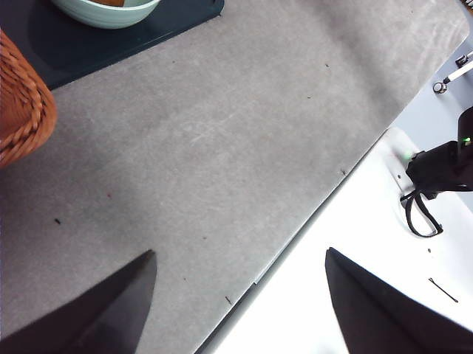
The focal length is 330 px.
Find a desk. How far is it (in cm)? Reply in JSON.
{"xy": [222, 147], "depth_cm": 35.4}
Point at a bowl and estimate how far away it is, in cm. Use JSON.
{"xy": [108, 11], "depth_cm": 27.9}
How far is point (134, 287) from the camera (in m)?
0.100
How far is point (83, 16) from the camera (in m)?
0.288
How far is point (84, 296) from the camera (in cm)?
8.8
